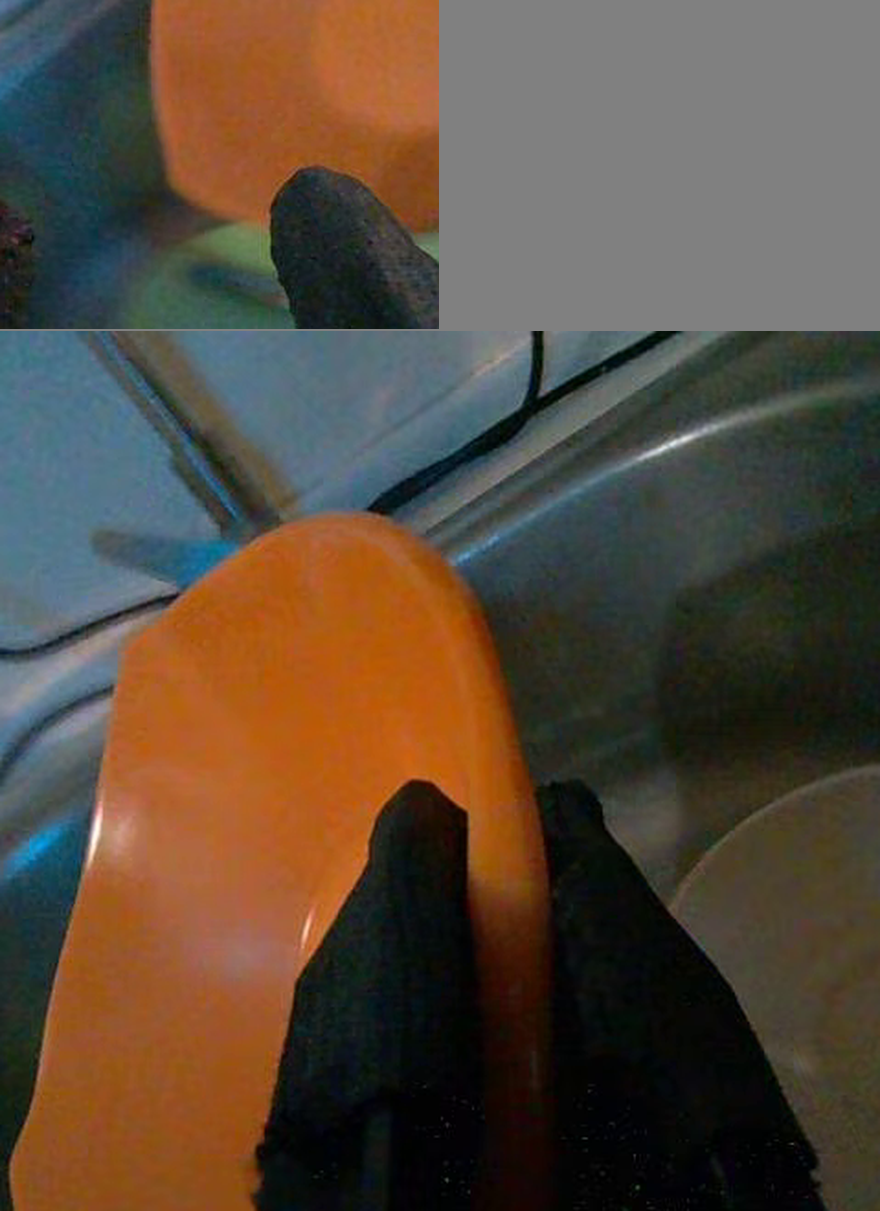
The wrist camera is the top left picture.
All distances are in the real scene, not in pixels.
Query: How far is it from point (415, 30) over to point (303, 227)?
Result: 22.8 centimetres
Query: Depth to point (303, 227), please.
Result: 9.5 centimetres
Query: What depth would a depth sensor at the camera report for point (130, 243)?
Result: 46.1 centimetres
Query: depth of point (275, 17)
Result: 33.1 centimetres
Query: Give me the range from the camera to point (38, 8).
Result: 45.7 centimetres
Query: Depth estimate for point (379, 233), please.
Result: 8.1 centimetres
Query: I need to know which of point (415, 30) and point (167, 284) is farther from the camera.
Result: Point (167, 284)
